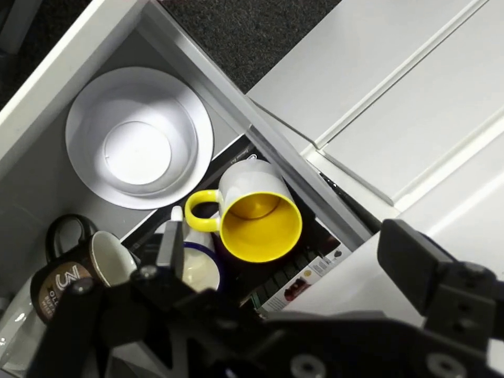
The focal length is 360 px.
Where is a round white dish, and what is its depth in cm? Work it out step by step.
Position in the image: (138, 139)
Endpoints: (69, 112), (208, 164)
Span in pixels = √((208 − 69)² + (164 − 112)²) = 148 px
Physical span ≈ 16.6 cm
Distance = focal length × physical span / span in pixels = 360 × 16.6 / 148 = 40.4 cm
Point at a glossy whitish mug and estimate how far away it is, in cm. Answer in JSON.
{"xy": [12, 330], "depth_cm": 40.2}
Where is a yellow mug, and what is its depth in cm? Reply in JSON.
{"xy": [251, 207], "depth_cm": 44.0}
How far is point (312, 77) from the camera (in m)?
0.680
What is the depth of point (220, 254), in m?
0.475
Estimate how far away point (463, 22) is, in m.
0.439
